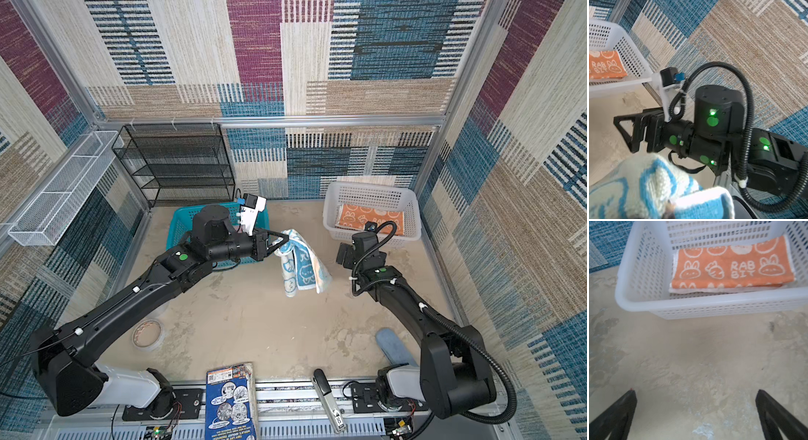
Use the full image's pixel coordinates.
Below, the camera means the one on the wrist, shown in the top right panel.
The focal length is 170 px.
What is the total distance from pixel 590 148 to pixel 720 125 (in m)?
0.33

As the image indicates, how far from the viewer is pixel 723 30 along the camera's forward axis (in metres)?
0.58

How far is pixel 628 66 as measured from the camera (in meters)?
0.60

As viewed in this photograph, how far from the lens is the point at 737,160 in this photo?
0.28m

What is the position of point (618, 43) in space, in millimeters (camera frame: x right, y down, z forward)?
(-308, -241, 607)

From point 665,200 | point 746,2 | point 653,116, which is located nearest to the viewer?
point 665,200

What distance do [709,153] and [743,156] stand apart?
51 mm

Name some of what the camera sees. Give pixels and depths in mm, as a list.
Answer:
- cloth (607, 203): 93 mm

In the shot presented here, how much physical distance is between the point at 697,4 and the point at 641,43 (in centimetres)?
27.0

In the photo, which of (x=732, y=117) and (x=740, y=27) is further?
(x=740, y=27)

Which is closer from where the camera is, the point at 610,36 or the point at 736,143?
the point at 736,143

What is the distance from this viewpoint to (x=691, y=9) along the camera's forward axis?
0.58 metres

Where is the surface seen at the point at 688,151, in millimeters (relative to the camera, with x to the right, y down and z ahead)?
(-21, 66, 310)

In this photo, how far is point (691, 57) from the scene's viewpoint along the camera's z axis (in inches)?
25.39

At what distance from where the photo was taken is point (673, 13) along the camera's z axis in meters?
0.60

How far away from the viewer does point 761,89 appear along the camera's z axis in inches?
24.36

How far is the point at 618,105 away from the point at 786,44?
1.754ft

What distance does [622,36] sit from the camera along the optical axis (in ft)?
1.97
